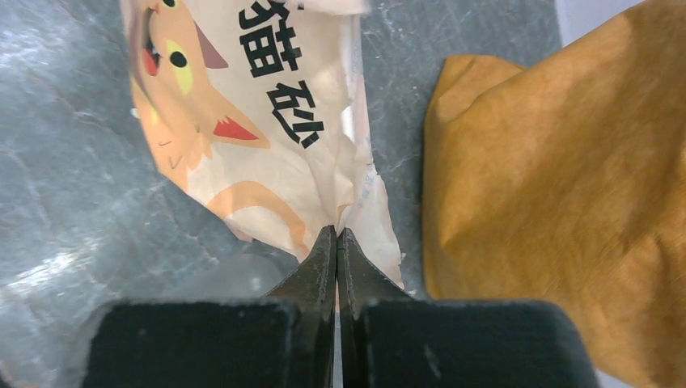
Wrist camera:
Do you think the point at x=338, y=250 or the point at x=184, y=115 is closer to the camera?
the point at x=338, y=250

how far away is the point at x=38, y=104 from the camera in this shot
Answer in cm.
23 centimeters

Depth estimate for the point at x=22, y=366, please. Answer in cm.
24 centimeters

